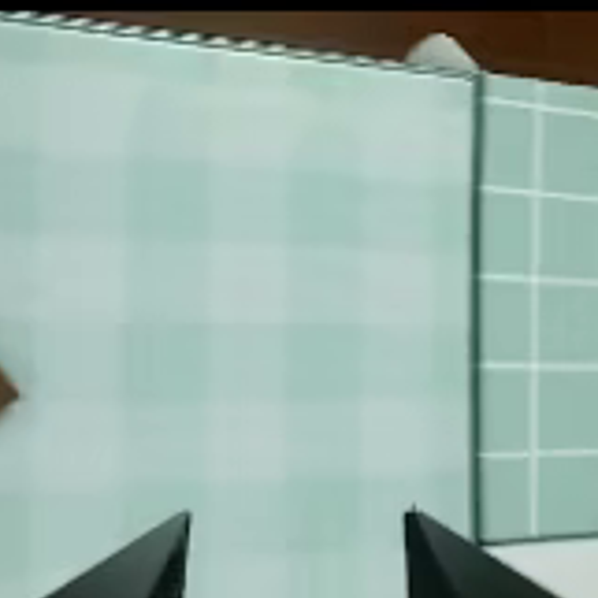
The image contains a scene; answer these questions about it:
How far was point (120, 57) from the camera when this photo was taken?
419mm

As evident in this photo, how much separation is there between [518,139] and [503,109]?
1.9 centimetres

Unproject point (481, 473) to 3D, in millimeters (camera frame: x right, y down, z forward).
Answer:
(100, 96, 461)

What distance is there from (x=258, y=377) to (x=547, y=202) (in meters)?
0.20

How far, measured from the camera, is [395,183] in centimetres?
46.3

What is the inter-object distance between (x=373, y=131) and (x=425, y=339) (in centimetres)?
11.5

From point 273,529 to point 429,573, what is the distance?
0.823 feet

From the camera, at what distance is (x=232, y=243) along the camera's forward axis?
42.5cm

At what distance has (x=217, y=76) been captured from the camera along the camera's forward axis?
1.428 ft

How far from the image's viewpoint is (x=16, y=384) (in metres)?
0.38

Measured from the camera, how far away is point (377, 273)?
1.481 ft

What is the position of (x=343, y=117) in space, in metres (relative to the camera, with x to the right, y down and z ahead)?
(0.023, -0.096, 0.459)

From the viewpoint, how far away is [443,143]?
1.573 feet

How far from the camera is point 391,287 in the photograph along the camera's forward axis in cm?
45.3

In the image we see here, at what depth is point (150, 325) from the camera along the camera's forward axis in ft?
1.32

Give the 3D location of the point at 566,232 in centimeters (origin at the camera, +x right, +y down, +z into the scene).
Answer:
(15.5, -3.8, 50.1)

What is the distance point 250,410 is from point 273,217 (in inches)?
3.88

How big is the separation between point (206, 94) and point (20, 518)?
222 mm
